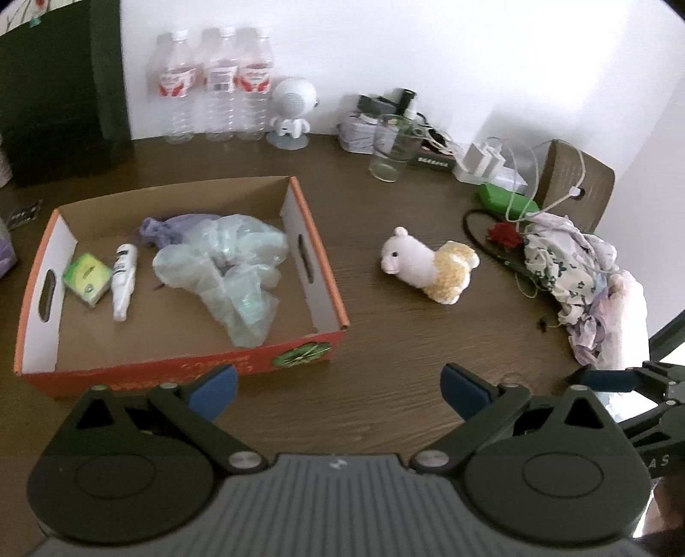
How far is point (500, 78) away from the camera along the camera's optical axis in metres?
0.558

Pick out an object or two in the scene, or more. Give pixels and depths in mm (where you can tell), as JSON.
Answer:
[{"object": "crumpled plastic bag", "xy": [233, 266], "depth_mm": 321}, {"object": "white tube", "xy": [124, 279], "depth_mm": 298}, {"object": "glass", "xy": [392, 148]}, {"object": "green packet", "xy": [86, 279], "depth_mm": 289}, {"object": "orange cardboard box", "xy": [330, 287], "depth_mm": 302}, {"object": "green case", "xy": [504, 200], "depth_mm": 582}]

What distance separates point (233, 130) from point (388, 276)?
16.05 inches

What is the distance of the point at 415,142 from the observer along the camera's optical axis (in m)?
0.494

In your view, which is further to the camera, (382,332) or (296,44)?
(296,44)

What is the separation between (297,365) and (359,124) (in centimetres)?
46.1

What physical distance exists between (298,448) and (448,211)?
1.541 ft

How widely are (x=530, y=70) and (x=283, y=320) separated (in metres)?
0.784

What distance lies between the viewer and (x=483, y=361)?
14.79 inches

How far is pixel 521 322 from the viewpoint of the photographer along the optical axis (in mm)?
432

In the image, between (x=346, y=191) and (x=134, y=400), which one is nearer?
(x=134, y=400)

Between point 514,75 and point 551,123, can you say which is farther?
point 551,123

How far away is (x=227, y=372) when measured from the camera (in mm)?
122

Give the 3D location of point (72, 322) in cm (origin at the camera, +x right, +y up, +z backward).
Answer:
(-31.2, -4.0, -27.5)

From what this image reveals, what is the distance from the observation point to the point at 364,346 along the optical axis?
35.5 cm

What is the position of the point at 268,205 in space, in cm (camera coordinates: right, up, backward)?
(-9.6, 11.2, -41.4)

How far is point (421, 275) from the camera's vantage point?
387mm

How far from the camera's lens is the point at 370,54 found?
0.492 m
